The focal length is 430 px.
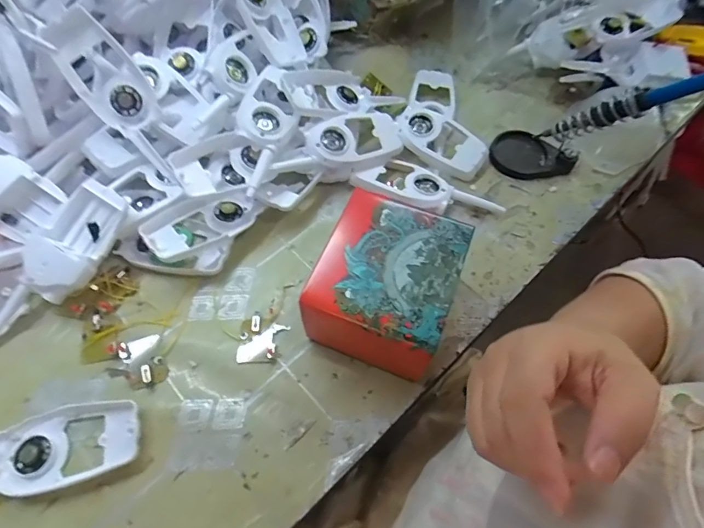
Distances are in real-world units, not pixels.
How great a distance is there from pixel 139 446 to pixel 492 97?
548 mm

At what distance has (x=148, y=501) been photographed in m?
0.335

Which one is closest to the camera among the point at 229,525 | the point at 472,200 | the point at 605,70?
the point at 229,525

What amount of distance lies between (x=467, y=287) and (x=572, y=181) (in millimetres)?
195

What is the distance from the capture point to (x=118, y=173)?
0.428 metres

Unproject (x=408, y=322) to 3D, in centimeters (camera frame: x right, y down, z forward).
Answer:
(4.1, 4.2, 30.9)

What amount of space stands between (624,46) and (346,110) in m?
0.351

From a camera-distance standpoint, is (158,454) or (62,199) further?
(62,199)

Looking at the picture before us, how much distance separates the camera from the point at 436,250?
33.7 cm

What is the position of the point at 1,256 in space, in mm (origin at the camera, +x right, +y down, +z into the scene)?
(-311, -7, 377)

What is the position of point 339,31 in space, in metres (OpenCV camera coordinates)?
(-0.017, -0.313, 0.573)

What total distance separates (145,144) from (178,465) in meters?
0.300

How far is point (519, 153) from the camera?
0.510 metres

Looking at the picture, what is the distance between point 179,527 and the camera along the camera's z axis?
327mm

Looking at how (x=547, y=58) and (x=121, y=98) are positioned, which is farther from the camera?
(x=547, y=58)

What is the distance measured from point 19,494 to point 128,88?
35.7 centimetres

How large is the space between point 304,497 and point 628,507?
0.221m

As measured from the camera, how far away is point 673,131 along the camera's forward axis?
0.535 meters

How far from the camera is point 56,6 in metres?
0.414

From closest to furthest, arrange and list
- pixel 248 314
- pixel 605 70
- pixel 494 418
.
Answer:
pixel 494 418 < pixel 248 314 < pixel 605 70

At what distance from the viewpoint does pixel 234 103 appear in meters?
0.450

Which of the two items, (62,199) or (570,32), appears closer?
(62,199)

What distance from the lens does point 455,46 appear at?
58.2cm
